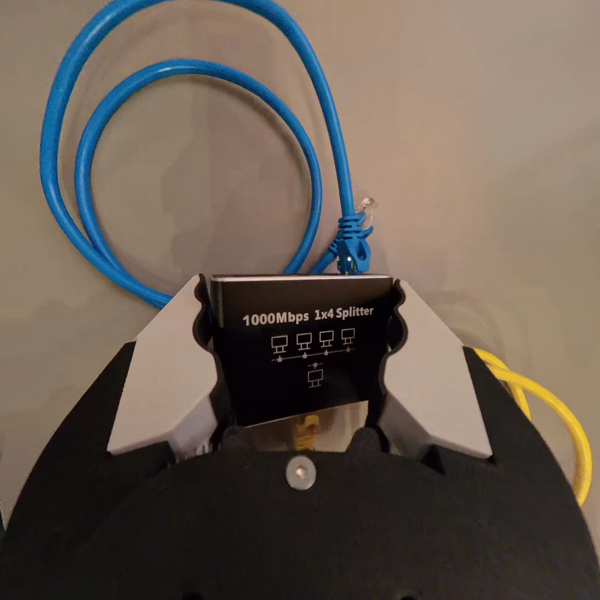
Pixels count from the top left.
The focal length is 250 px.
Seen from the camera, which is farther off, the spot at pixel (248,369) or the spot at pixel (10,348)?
Ranking the spot at pixel (248,369) and the spot at pixel (10,348) by depth, the farther comes out as the spot at pixel (10,348).
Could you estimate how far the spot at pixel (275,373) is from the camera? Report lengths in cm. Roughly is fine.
From the viewpoint of this photo, the spot at pixel (275,373) is 11 cm away.
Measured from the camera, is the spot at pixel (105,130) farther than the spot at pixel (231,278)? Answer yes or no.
yes
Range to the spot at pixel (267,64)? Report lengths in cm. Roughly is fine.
Seen from the camera, the spot at pixel (267,64) lies at a depth of 15 cm.
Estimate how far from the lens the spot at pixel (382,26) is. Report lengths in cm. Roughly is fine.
Relative to the camera, the spot at pixel (382,26) sits at a depth of 16 cm.
